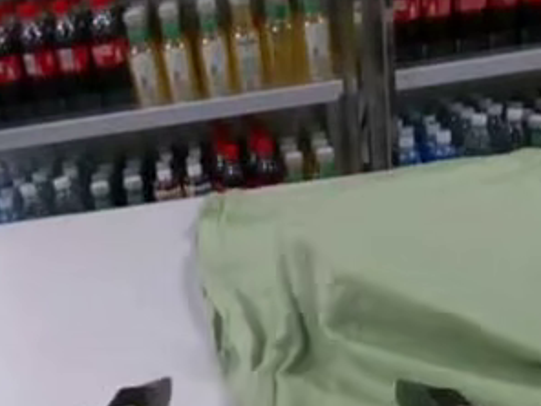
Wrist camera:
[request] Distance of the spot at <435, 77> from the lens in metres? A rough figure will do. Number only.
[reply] 1.3
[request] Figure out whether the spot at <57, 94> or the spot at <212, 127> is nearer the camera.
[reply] spot at <57, 94>
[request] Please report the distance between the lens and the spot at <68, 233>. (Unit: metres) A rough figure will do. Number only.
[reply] 0.5
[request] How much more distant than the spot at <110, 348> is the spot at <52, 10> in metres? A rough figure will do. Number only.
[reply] 0.9
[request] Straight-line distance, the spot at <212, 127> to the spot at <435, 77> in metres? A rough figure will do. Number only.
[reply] 0.5
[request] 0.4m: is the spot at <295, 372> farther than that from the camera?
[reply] no
